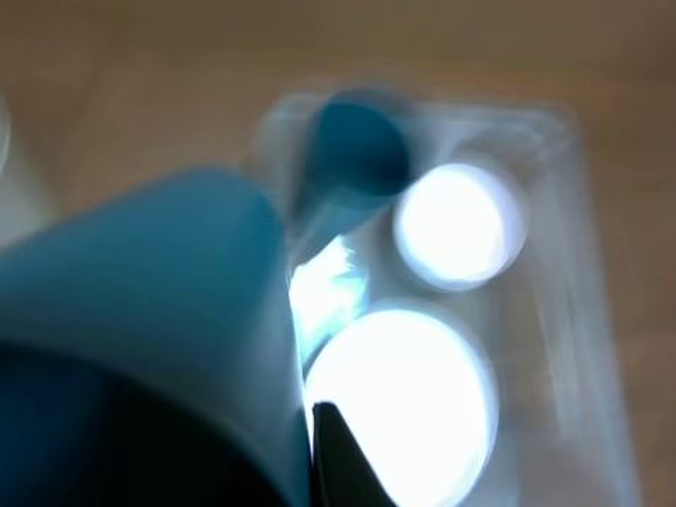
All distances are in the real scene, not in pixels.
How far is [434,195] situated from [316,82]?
19.8 cm

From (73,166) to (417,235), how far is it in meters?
0.342

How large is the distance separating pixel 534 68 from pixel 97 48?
0.533m

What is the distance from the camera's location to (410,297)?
0.493m

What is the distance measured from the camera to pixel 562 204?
1.861 feet

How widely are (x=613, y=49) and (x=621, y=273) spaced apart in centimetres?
30.0

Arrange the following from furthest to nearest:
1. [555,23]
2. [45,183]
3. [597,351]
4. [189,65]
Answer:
[555,23] > [597,351] > [189,65] > [45,183]

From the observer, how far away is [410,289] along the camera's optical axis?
0.496 m

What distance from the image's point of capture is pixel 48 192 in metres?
0.422

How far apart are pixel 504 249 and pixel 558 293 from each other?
0.134 meters

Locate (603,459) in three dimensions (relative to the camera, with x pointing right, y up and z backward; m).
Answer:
(0.287, -0.224, -0.510)

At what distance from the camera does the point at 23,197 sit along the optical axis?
1.360 feet

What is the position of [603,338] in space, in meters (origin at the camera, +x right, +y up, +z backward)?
(0.306, -0.099, -0.546)

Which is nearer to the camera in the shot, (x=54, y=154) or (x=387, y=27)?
(x=54, y=154)

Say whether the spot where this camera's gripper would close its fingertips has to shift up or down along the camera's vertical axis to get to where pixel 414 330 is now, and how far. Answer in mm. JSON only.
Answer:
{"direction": "down", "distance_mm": 41}

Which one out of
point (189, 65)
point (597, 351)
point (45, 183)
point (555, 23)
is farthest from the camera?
point (555, 23)

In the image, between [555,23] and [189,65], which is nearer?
[189,65]

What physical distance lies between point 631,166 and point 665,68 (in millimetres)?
171

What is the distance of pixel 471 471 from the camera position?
1.427ft

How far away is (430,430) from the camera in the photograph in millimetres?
444

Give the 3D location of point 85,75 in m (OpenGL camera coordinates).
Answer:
(-0.263, 0.185, -0.457)

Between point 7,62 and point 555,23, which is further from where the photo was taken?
point 555,23

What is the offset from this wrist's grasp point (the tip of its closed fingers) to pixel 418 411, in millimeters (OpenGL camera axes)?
(85, -119, -352)

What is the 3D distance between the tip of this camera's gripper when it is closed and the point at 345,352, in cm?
34.9

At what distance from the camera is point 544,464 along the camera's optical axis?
0.490 meters

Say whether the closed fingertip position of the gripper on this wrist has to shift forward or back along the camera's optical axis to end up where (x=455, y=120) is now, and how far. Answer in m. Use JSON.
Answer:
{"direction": "forward", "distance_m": 0.321}

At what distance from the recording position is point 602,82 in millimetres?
639
